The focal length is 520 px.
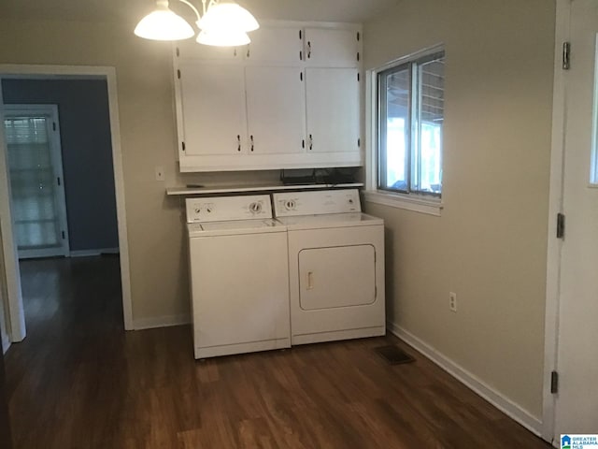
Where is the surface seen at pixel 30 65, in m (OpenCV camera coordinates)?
(-1.91, -1.13, 3.66)

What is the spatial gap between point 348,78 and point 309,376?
88.0 inches

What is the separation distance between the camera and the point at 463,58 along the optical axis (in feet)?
9.14

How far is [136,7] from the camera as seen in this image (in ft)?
10.9

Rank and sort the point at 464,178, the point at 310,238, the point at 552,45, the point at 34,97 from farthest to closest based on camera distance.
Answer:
1. the point at 34,97
2. the point at 310,238
3. the point at 464,178
4. the point at 552,45

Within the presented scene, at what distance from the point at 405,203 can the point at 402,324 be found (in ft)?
2.89

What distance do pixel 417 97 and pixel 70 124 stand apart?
17.5ft

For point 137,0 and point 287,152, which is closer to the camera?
point 137,0

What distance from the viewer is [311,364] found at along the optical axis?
10.8ft

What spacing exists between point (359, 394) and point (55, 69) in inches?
120

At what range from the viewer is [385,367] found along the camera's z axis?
3.21 m

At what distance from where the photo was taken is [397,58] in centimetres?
349

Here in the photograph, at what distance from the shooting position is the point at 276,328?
3498 millimetres

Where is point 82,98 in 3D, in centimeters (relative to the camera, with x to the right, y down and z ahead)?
(-295, -172, 704)

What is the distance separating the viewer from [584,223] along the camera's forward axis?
2.09 m

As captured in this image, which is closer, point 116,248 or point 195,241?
point 195,241

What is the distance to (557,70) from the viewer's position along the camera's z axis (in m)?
2.16

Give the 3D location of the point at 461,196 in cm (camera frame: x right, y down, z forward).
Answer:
(91, -15, 288)

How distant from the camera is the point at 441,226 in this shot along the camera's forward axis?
3.10m

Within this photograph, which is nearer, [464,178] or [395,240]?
[464,178]

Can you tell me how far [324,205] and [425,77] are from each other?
1229 mm

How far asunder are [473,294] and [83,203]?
19.6ft

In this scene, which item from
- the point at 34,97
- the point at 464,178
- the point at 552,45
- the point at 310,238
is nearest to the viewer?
the point at 552,45
